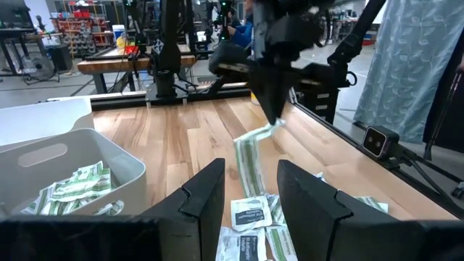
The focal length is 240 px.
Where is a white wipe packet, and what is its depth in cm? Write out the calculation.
Pixel: (250, 211)
Opposite edges: (231, 216), (269, 210)
Size in pixels = sqrt((269 - 231)^2 + (216 - 210)^2) = 38 px
Physical size: about 4.8 cm
Depth = focal length * physical size / size in pixels = 240 * 4.8 / 38 = 30.3 cm
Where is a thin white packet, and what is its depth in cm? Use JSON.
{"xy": [278, 234], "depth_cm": 26.3}
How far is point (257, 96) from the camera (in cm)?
34.1
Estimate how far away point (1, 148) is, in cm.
37.6
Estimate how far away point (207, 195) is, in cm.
7.0
